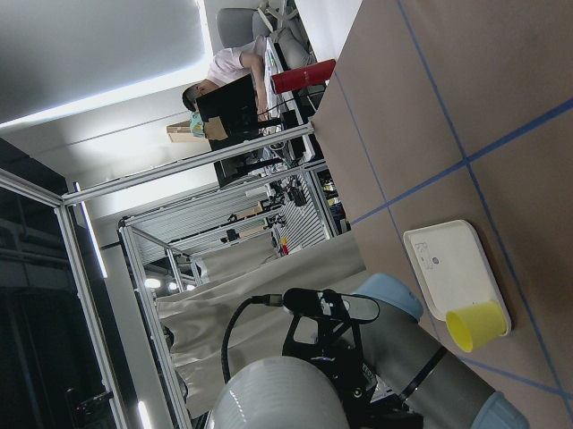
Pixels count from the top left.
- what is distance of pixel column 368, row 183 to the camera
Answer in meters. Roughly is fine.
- It's roughly 1.16 meters from the lens.
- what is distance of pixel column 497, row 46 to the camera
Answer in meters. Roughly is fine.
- It's roughly 0.54 meters from the lens.
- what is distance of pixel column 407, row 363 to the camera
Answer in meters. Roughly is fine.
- It's roughly 0.47 meters from the lens.
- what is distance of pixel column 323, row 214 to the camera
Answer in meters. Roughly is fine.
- It's roughly 2.12 meters from the lens.
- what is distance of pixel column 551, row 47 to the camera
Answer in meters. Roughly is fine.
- It's roughly 0.47 meters from the lens.
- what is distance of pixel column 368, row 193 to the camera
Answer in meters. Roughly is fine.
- It's roughly 1.18 meters from the lens.
